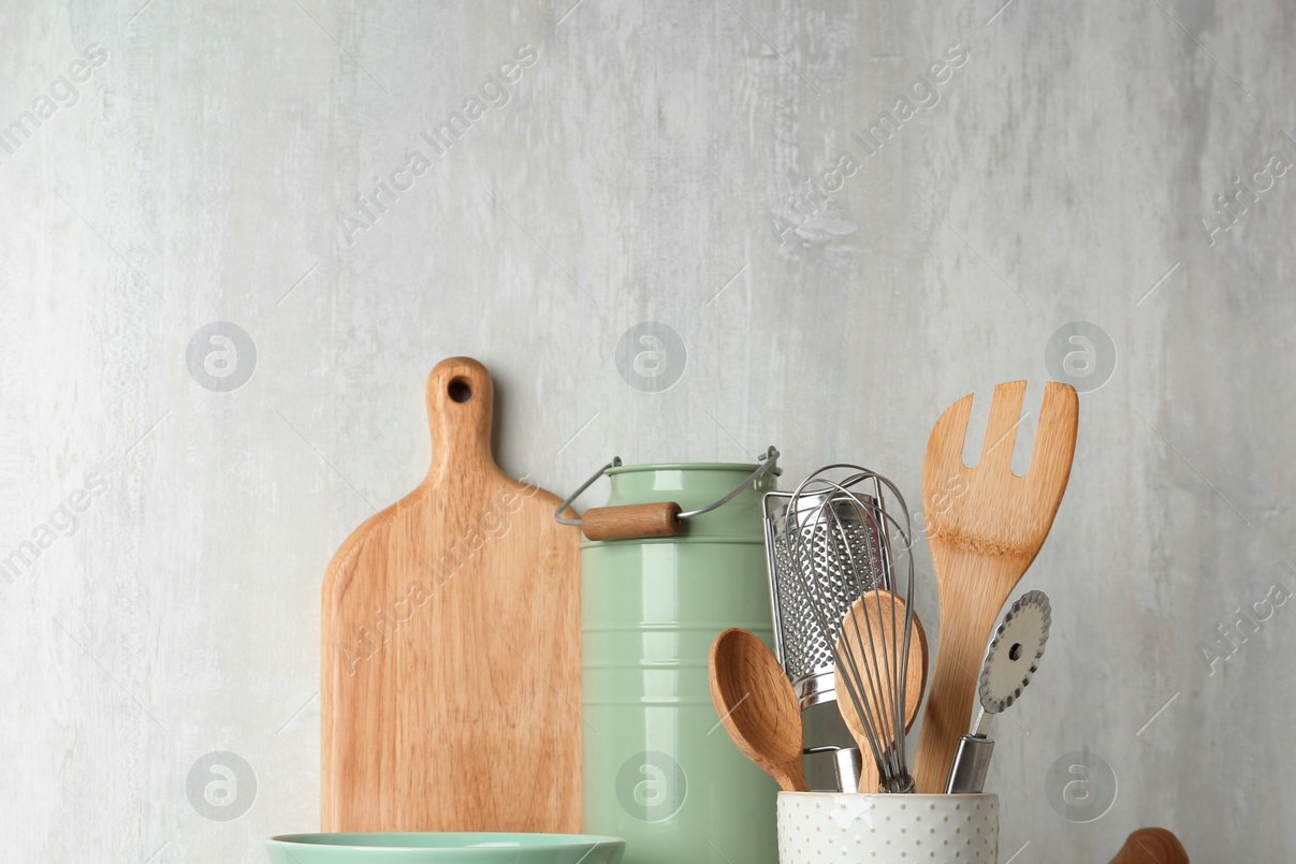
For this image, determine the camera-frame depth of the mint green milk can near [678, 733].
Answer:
48 in
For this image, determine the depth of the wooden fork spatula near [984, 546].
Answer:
46 in
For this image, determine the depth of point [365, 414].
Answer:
53 in
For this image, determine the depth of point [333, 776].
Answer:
51 in
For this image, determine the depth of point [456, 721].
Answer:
52 in
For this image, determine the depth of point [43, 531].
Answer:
53 in
